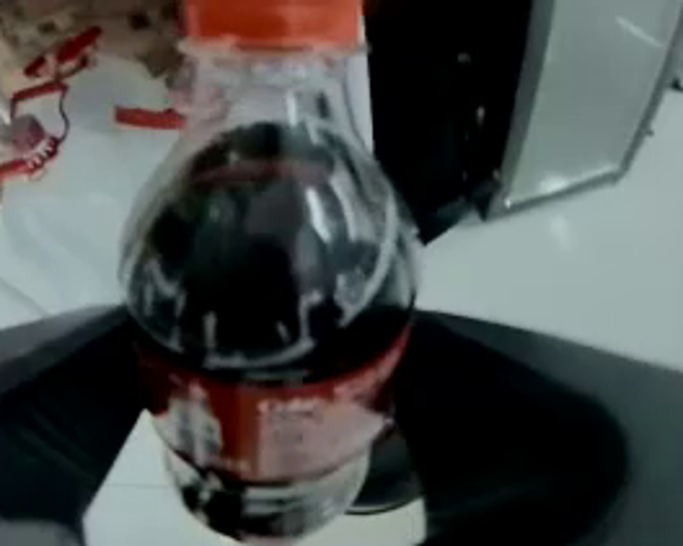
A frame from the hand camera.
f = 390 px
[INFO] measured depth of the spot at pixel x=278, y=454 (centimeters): 8.3
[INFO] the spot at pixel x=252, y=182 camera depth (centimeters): 6.0
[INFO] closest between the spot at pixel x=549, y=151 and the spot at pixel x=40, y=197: spot at pixel x=40, y=197
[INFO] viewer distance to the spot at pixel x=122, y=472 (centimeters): 69.1
